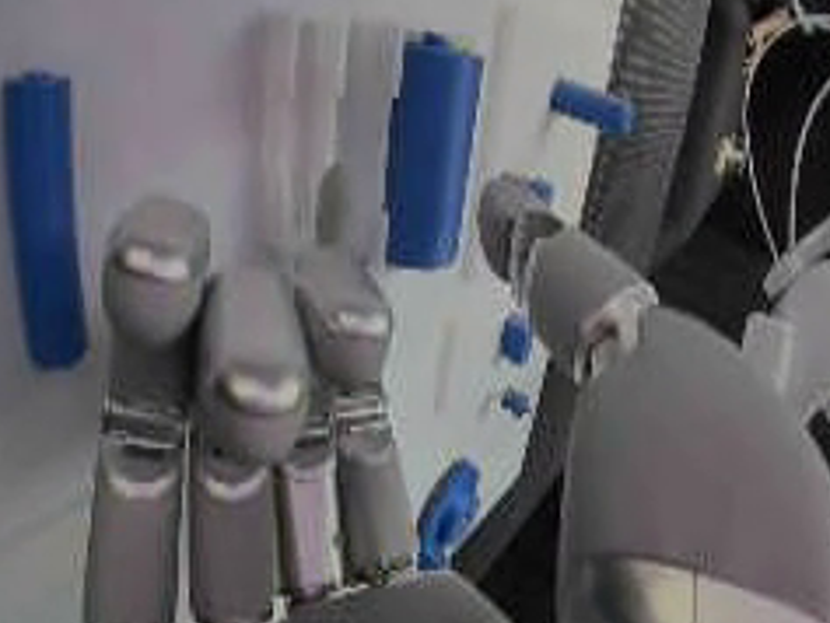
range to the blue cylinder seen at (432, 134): 14.0 cm.
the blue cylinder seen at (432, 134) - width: 2.4 cm.
